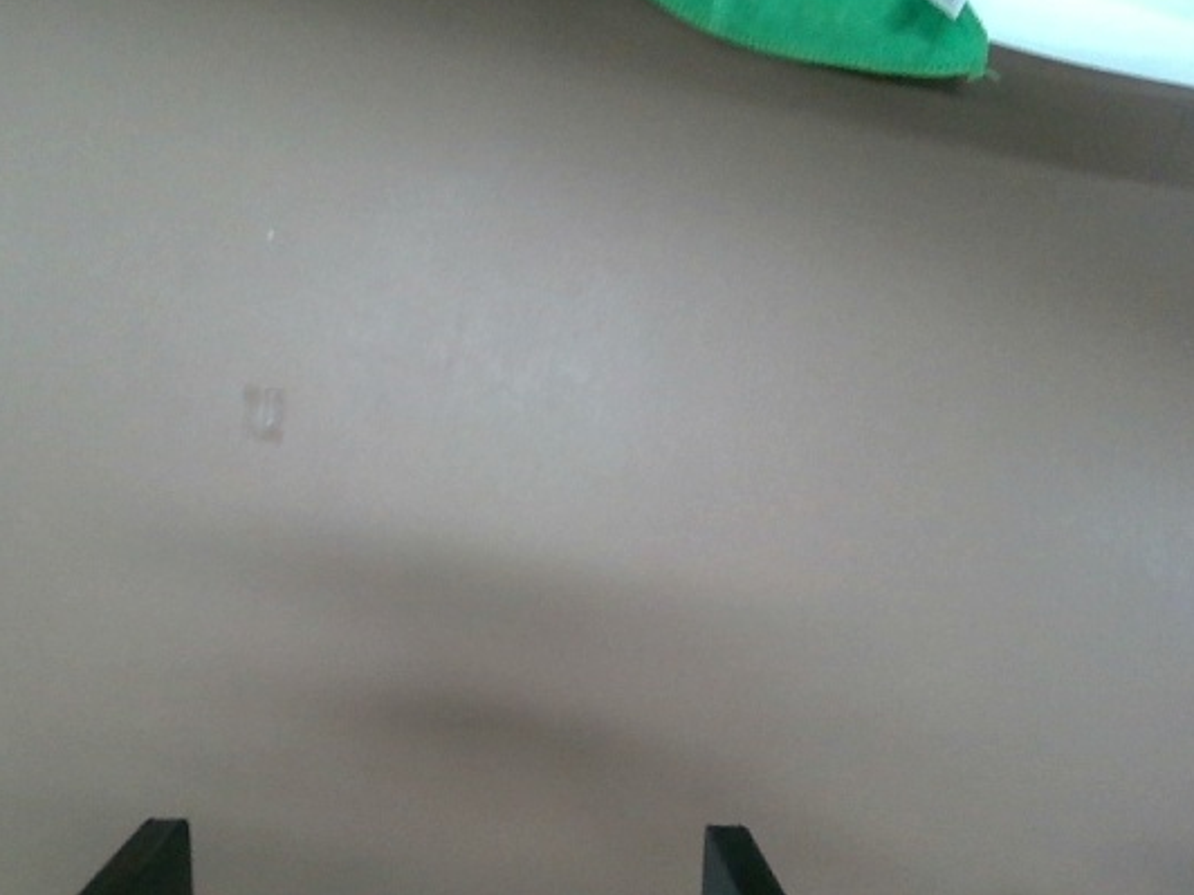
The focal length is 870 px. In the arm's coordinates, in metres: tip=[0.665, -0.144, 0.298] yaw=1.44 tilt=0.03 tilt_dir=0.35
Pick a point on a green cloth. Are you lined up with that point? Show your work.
Green cloth: at (802, 10)
Where the gripper would land: (478, 563)
Error right in the picture ≈ 0.167 m
Error up in the picture ≈ 0.275 m
Picture right, in the arm's axes = (cos(yaw), sin(yaw)) = (cos(1.44), sin(1.44)) = (0.130, 0.991)
Picture up, in the arm's axes = (-sin(yaw), cos(yaw)) = (-0.991, 0.130)
Move = error right × picture right + error up × picture up = 0.167 × (0.130, 0.991) + 0.275 × (-0.991, 0.130) = (-0.251, 0.201) m
Goal = tip + move = (0.665, -0.144) + (-0.251, 0.201) = (0.414, 0.057) m
Distance to move = √((-0.251)² + 0.201²) = 0.322 m
Lined up (within 0.02 m)? 0.322 ≥ 0.02, so no
